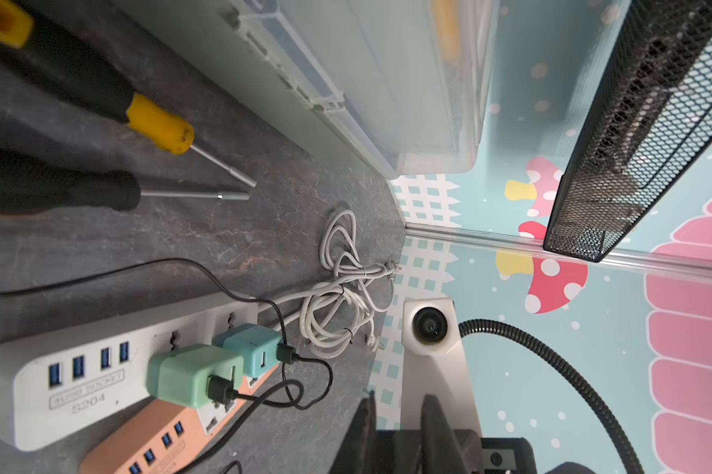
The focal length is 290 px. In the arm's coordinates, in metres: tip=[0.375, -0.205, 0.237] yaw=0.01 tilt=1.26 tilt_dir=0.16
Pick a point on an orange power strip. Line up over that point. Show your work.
Orange power strip: at (156, 443)
Going straight down, the gripper lands at: (19, 309)
Offset right in the image ≈ 0.026 m
Offset up in the image ≈ -0.113 m
Image right, in the arm's axes = (cos(yaw), sin(yaw)) = (cos(0.01), sin(0.01)) = (1.000, 0.010)
Image up, in the arm's axes = (-sin(yaw), cos(yaw)) = (-0.010, 1.000)
Move = offset right · image right + offset up · image up = 0.026 · (1.000, 0.010) + (-0.113) · (-0.010, 1.000) = (0.027, -0.113) m
Target = tip + move = (0.375, -0.205) + (0.027, -0.113) = (0.402, -0.318) m
Distance to move = √(0.027² + (-0.113)²) = 0.116 m
Already lined up (within 0.02 m)? 0.116 ≥ 0.02, so no
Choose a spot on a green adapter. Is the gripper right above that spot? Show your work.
Green adapter: at (179, 371)
Going straight down, the gripper lands at: (19, 309)
Offset right in the image ≈ 0.034 m
Offset up in the image ≈ -0.051 m
Image right, in the arm's axes = (cos(yaw), sin(yaw)) = (cos(0.01), sin(0.01)) = (1.000, 0.010)
Image up, in the arm's axes = (-sin(yaw), cos(yaw)) = (-0.010, 1.000)
Move = offset right · image right + offset up · image up = 0.034 · (1.000, 0.010) + (-0.051) · (-0.010, 1.000) = (0.035, -0.051) m
Target = tip + move = (0.375, -0.205) + (0.035, -0.051) = (0.410, -0.256) m
Distance to move = √(0.035² + (-0.051)²) = 0.062 m
Lined up (within 0.02 m)? 0.062 ≥ 0.02, so no
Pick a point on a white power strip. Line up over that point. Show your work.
White power strip: at (60, 378)
Going straight down, the gripper lands at: (19, 309)
Offset right in the image ≈ -0.004 m
Offset up in the image ≈ -0.033 m
Image right, in the arm's axes = (cos(yaw), sin(yaw)) = (cos(0.01), sin(0.01)) = (1.000, 0.010)
Image up, in the arm's axes = (-sin(yaw), cos(yaw)) = (-0.010, 1.000)
Move = offset right · image right + offset up · image up = -0.004 · (1.000, 0.010) + (-0.033) · (-0.010, 1.000) = (-0.004, -0.033) m
Target = tip + move = (0.375, -0.205) + (-0.004, -0.033) = (0.371, -0.238) m
Distance to move = √((-0.004)² + (-0.033)²) = 0.033 m
Already lined up (within 0.02 m)? 0.033 ≥ 0.02, so no
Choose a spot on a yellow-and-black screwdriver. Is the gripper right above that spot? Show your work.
Yellow-and-black screwdriver: at (60, 57)
Going straight down, the gripper lands at: (19, 309)
Offset right in the image ≈ 0.035 m
Offset up in the image ≈ 0.119 m
Image right, in the arm's axes = (cos(yaw), sin(yaw)) = (cos(0.01), sin(0.01)) = (1.000, 0.010)
Image up, in the arm's axes = (-sin(yaw), cos(yaw)) = (-0.010, 1.000)
Move = offset right · image right + offset up · image up = 0.035 · (1.000, 0.010) + 0.119 · (-0.010, 1.000) = (0.034, 0.119) m
Target = tip + move = (0.375, -0.205) + (0.034, 0.119) = (0.409, -0.086) m
Distance to move = √(0.034² + 0.119²) = 0.124 m
Lined up (within 0.02 m)? 0.124 ≥ 0.02, so no
